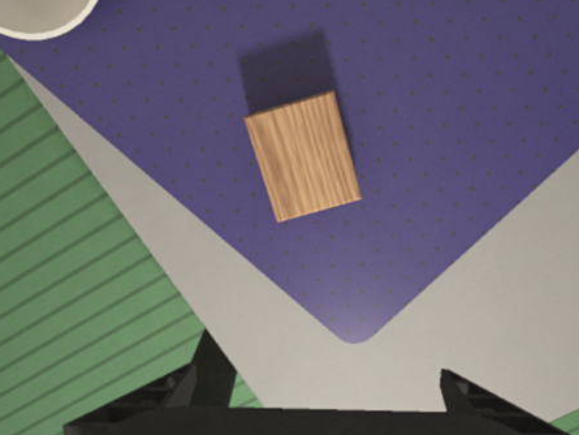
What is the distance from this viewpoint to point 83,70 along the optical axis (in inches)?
10.79

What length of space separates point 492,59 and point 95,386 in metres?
1.099

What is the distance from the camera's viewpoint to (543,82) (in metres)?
0.265

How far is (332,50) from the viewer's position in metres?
0.265

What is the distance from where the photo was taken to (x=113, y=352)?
1048 millimetres

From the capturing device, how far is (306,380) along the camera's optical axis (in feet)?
1.083

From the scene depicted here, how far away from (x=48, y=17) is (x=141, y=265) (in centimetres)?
77.9

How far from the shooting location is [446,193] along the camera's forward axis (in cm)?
28.5

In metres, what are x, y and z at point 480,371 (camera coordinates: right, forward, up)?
(0.138, 0.323, -0.111)

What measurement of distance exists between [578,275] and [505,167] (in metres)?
0.095

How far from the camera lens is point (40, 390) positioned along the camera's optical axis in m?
1.083

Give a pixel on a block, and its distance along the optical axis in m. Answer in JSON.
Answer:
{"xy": [303, 155], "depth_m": 0.257}

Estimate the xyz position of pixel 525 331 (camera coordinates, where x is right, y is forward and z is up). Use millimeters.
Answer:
(165, 313, -80)

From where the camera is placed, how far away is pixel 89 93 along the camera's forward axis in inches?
10.92
